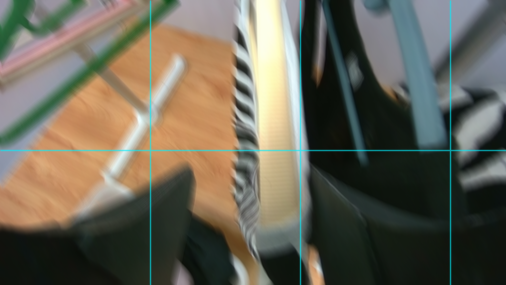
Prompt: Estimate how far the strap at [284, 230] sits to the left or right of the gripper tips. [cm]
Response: Right by 1.7 centimeters.

